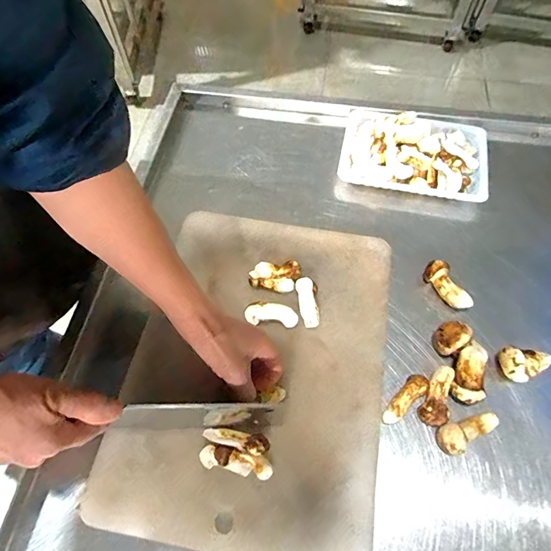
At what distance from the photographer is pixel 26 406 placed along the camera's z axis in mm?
292

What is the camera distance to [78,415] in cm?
31.1

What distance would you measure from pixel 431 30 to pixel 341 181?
132.4 cm

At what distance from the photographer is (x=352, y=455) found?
0.401 meters

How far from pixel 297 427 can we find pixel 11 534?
0.292 m

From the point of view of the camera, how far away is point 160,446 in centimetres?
40.3

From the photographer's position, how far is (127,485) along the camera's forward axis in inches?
15.07

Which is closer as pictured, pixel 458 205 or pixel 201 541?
pixel 201 541

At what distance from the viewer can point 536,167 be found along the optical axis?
627 millimetres

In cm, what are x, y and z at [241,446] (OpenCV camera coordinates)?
(-3.5, 17.5, 39.3)

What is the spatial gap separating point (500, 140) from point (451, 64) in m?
1.078

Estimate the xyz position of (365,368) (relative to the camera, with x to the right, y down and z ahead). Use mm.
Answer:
(105, 109, 448)

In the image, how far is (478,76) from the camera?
150.2cm

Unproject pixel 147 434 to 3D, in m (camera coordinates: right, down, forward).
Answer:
(-0.136, 0.169, 0.408)

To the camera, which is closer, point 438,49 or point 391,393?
point 391,393

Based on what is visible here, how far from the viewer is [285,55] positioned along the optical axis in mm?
2244

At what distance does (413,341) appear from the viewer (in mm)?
467

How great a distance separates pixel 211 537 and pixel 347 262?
343mm

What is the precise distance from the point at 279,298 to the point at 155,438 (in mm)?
211

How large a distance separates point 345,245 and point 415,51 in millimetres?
1388

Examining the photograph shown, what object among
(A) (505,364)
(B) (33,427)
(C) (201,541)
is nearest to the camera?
(B) (33,427)

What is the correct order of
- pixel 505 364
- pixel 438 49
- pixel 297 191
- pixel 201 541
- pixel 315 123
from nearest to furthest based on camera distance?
pixel 201 541 < pixel 505 364 < pixel 297 191 < pixel 315 123 < pixel 438 49

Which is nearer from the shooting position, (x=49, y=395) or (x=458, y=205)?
(x=49, y=395)
